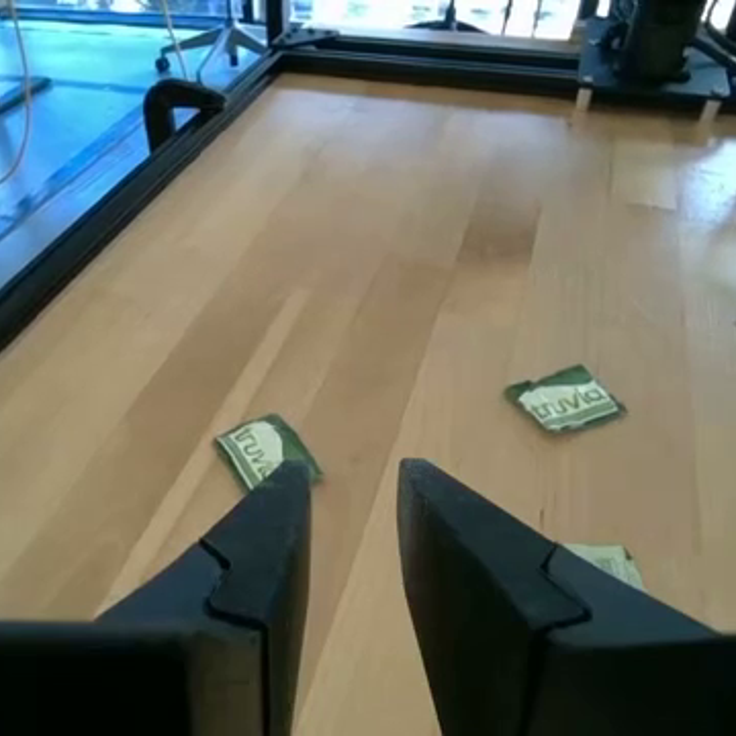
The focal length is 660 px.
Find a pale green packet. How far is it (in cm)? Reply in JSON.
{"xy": [262, 442], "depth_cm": 33.4}
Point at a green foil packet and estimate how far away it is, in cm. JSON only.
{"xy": [567, 401], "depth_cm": 34.5}
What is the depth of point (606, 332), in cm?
38.8
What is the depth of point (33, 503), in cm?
31.4
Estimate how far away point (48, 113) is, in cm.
278.5
